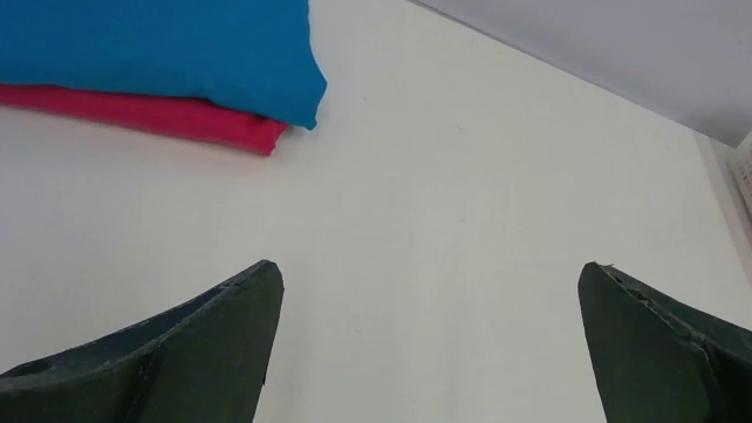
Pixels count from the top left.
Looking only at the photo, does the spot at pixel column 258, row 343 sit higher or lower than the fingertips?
lower

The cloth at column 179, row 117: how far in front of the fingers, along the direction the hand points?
0.191 meters

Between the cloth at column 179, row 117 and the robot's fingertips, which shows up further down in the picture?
the robot's fingertips

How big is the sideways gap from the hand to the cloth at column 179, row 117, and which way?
0.181 meters left

